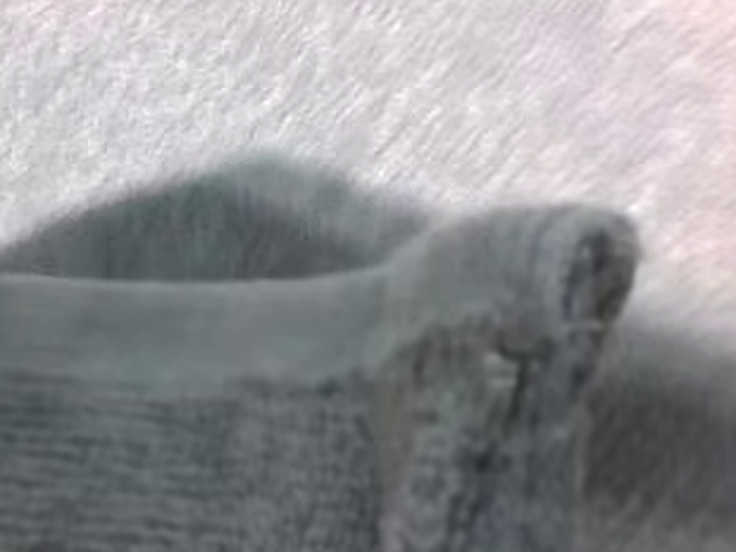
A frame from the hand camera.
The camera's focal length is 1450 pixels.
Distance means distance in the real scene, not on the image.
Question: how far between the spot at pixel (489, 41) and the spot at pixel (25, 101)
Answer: About 99 mm.

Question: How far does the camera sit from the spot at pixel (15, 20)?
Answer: About 318 mm.

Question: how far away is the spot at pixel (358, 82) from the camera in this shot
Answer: About 302 mm.

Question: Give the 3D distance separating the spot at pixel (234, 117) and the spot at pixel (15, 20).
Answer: About 53 mm.

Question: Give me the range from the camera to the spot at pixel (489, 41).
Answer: About 298 mm.

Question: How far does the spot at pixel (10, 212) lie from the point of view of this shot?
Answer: About 306 mm.

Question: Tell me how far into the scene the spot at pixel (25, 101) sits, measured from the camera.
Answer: About 313 mm.

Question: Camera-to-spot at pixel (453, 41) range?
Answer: About 301 mm.

